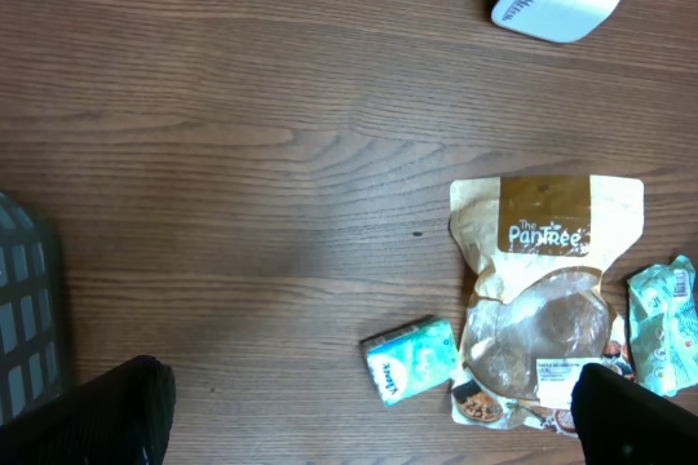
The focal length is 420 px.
How big is the gap between the gripper tips and the grey basket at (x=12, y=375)?
24.6 cm
How far forward along the approach axis does the teal packet at (x=670, y=346) sit relative to the gripper's fingertips?
23.4 cm
Relative to the gripper, is the teal packet at (x=670, y=346) on the left? (Y/N)
N
